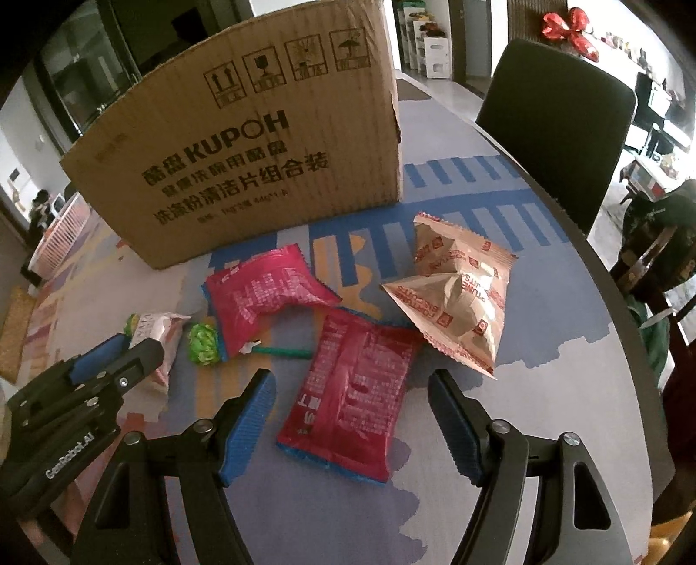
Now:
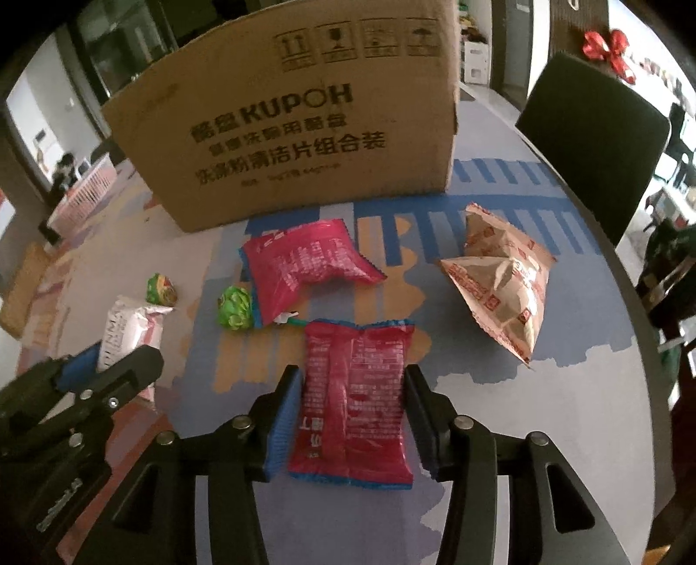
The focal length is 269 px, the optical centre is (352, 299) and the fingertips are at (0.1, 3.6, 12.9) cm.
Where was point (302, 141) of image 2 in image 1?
[247, 173]
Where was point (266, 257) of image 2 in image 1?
[226, 292]
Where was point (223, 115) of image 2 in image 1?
[170, 158]
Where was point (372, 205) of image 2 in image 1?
[327, 225]
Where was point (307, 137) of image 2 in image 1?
[251, 168]
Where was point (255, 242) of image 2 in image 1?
[215, 278]
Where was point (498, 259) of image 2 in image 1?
[445, 276]
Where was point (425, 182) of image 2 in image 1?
[376, 195]
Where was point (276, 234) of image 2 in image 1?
[233, 269]
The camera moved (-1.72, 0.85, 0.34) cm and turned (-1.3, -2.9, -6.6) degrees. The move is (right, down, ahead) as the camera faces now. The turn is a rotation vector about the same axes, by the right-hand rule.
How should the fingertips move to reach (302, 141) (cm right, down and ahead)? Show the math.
In image 1: (247, 173)
Lens distortion: too large to triangulate
Estimated depth: about 14.2 cm
Right of the camera: about -3.0 cm
Down from the camera: about -9.6 cm
From the fingertips = (right, down, depth) - fingertips = (-3.0, -9.6, 14.2) - (0.1, 3.6, 12.9) = (-3.1, -13.2, 1.3) cm
Would the fingertips close on that exact spot? no
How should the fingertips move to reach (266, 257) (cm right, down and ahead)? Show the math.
In image 1: (226, 292)
Lens distortion: too large to triangulate
Estimated depth: about 14.0 cm
Right of the camera: about -4.6 cm
Down from the camera: about -2.3 cm
From the fingertips = (right, down, depth) - fingertips = (-4.6, -2.3, 14.0) - (0.1, 3.6, 12.9) = (-4.7, -5.9, 1.1) cm
Would the fingertips close on that exact spot? no
